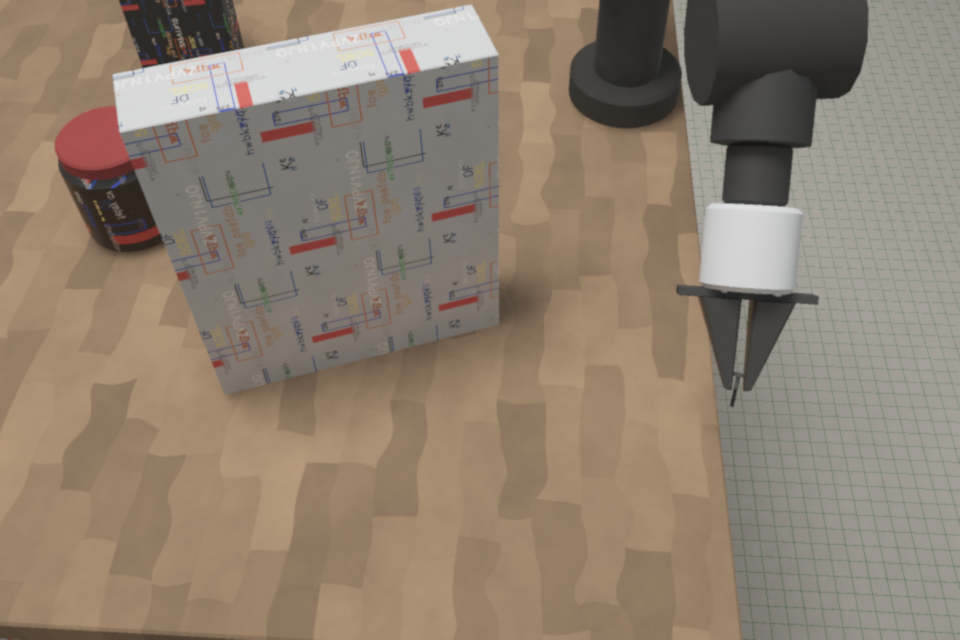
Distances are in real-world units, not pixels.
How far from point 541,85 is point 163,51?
1.252 feet

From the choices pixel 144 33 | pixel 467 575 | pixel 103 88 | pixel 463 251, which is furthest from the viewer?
pixel 103 88

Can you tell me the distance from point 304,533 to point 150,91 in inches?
12.55

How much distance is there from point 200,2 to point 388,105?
1.381 feet

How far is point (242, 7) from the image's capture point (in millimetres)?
1092

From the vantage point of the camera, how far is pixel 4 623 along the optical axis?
649 millimetres

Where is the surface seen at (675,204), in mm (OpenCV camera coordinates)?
(180, -107, 885)

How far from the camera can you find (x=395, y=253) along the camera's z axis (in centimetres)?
69.7

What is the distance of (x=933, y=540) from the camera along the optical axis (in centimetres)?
157.7

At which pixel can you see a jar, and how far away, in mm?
(105, 182), 790 mm

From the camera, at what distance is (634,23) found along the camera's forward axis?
2.889 feet

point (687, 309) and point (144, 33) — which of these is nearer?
point (687, 309)

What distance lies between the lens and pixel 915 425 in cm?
171.4

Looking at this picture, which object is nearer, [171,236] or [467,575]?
[171,236]

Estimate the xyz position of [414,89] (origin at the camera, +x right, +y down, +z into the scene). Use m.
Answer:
(-0.040, -0.142, 0.590)

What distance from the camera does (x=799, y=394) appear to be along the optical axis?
5.772 feet

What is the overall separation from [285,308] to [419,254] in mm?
106

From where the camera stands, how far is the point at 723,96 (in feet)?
2.00
